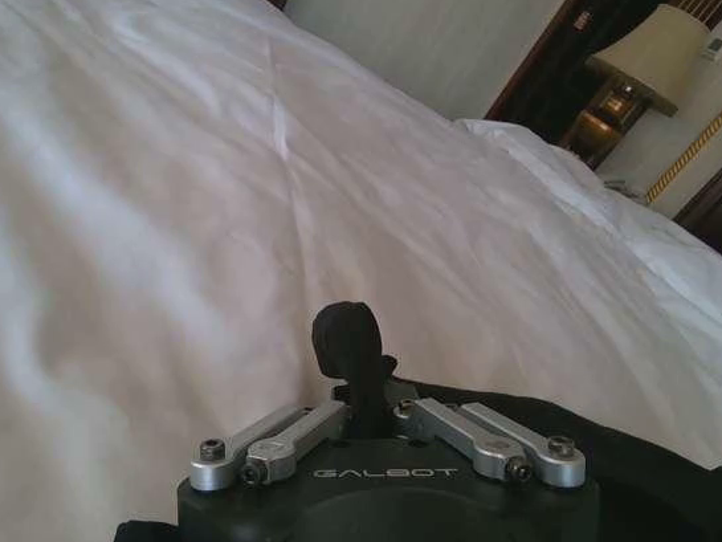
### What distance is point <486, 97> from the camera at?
354.2 cm.

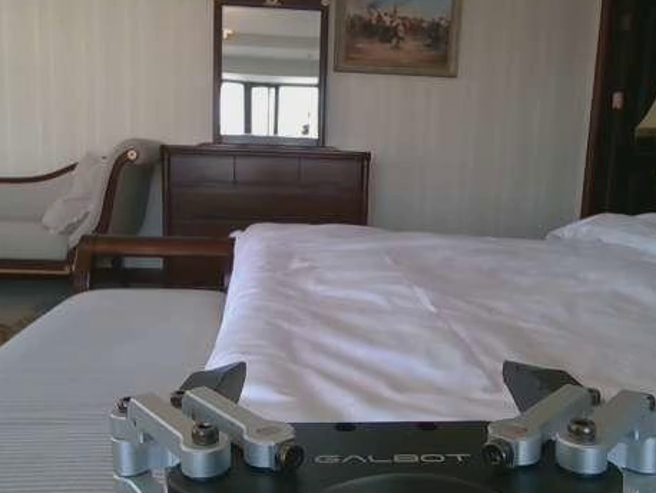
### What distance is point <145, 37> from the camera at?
347.9 cm.

